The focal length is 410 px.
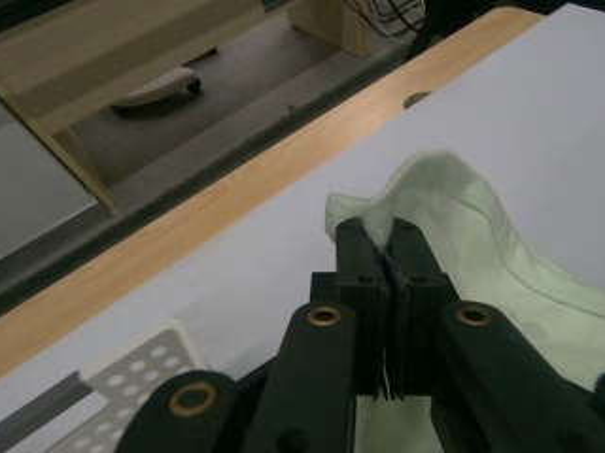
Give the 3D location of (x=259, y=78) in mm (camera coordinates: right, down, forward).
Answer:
(-179, -636, 1774)

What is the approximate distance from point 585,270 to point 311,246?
0.219m

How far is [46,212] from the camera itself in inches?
51.79

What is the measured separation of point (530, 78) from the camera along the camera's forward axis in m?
0.438

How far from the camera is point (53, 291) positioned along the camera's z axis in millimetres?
445

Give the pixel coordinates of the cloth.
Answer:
(462, 234)

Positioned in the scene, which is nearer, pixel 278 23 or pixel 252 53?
pixel 252 53

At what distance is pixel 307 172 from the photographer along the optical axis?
0.465m

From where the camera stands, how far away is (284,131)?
150.2cm

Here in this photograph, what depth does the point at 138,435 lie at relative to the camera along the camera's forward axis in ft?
0.167

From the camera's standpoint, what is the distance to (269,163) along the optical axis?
0.490 m

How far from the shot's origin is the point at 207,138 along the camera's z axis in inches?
62.47

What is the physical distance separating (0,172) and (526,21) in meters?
1.314

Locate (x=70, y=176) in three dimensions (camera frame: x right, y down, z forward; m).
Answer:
(-0.704, -0.153, 1.303)

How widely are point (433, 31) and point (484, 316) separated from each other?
5.109ft

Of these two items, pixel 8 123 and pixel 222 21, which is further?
pixel 222 21

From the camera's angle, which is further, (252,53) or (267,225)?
(252,53)

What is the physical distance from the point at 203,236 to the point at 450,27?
135.6cm
